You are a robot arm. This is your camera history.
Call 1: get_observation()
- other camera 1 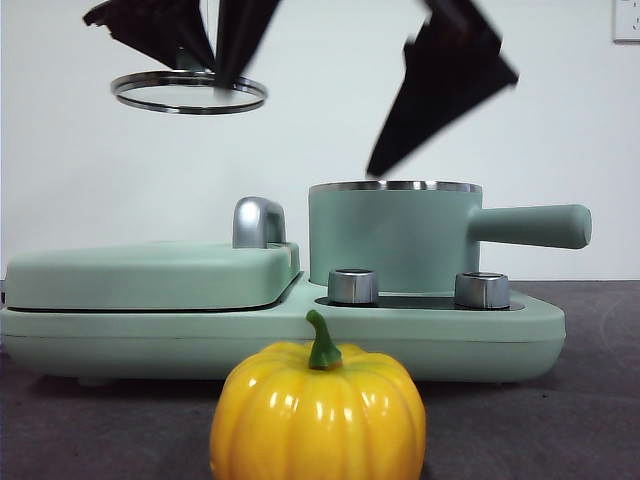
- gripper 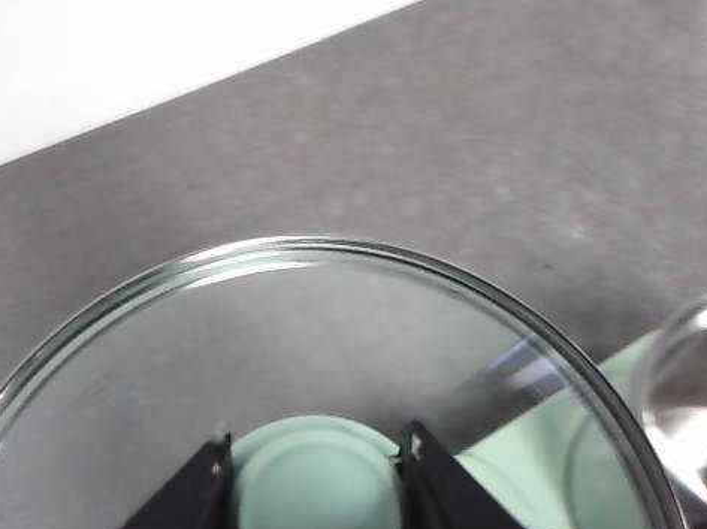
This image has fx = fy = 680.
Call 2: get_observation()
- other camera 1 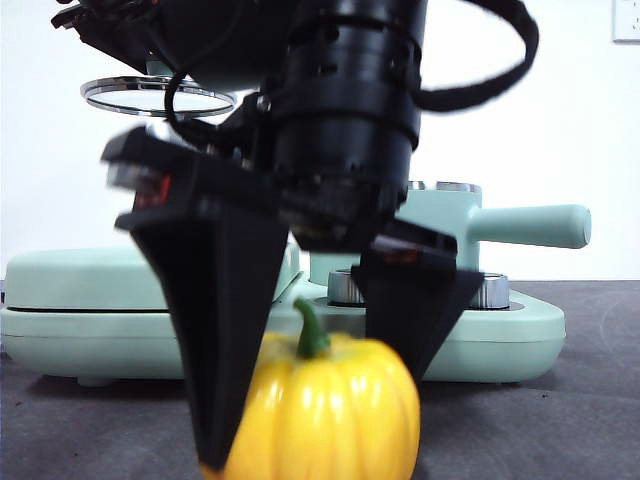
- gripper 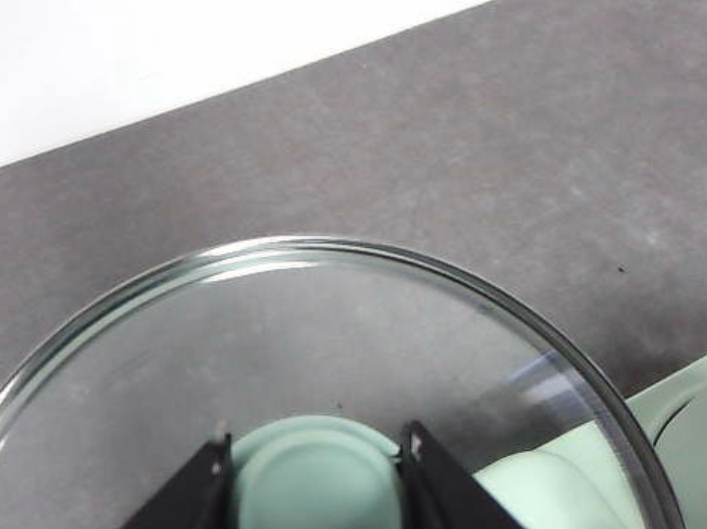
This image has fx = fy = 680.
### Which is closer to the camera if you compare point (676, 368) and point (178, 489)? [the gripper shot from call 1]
point (178, 489)

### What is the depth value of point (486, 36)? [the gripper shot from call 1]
62.8cm

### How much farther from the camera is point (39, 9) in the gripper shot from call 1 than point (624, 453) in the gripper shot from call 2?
28.1cm

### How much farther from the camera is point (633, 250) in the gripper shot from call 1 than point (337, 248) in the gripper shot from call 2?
32.8cm

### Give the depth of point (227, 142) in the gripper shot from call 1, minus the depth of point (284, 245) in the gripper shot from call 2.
36.8cm

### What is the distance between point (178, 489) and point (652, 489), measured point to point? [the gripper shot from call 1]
10.3cm

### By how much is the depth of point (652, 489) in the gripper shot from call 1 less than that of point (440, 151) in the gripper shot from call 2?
39.5cm

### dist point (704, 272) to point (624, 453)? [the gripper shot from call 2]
38.5cm

